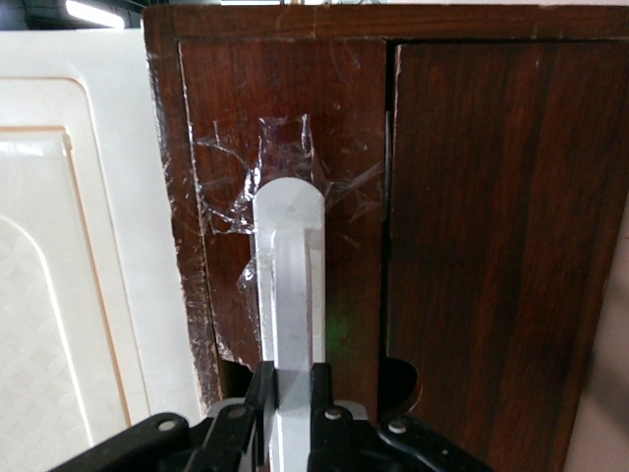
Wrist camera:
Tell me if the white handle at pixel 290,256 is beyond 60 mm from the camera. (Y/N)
Y

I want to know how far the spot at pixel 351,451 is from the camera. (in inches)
roughly 3.6 in

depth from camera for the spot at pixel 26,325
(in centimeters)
roughly 18.7 cm

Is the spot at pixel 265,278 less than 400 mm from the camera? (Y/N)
Y

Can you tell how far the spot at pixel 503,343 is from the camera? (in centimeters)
roughly 19.6 cm

